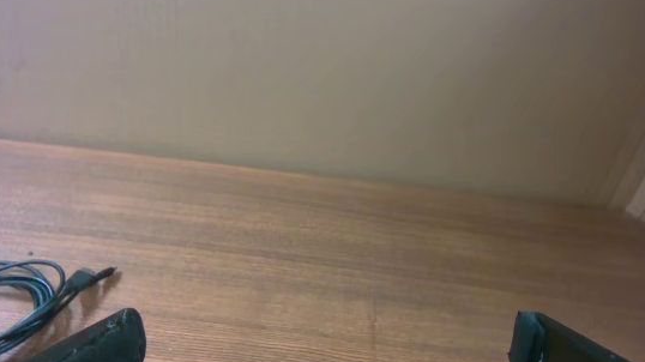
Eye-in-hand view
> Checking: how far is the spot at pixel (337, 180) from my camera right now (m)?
0.626m.
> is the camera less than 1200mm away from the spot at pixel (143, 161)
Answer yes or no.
Yes.
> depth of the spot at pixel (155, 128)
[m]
0.627m.
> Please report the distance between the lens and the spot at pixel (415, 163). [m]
0.642m.
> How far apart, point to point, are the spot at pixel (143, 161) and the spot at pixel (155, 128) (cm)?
5.7cm.
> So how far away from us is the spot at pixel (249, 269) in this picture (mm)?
402mm.
